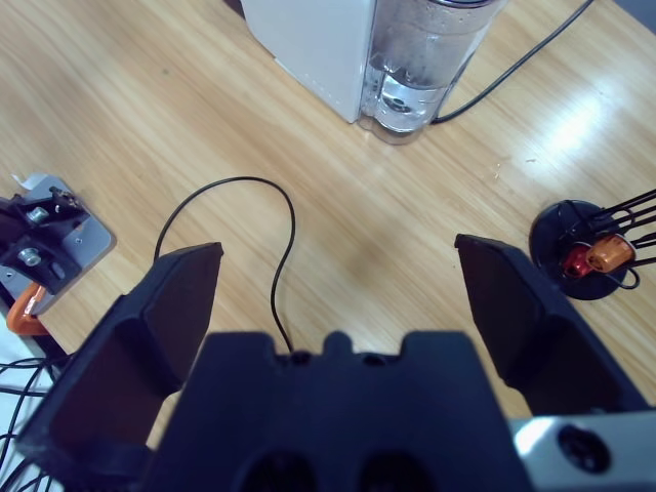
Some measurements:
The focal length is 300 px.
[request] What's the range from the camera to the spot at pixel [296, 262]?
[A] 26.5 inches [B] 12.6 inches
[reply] [B] 12.6 inches
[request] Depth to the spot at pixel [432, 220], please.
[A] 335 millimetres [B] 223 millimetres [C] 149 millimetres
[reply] [A] 335 millimetres
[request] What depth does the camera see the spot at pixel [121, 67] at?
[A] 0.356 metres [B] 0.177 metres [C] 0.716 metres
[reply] [A] 0.356 metres
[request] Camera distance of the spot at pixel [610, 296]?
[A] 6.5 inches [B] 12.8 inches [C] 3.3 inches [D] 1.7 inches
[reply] [B] 12.8 inches
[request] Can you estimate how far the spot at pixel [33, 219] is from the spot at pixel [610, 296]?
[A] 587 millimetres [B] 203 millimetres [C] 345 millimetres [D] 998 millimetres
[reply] [A] 587 millimetres
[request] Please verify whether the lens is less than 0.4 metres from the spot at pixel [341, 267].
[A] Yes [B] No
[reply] [A] Yes
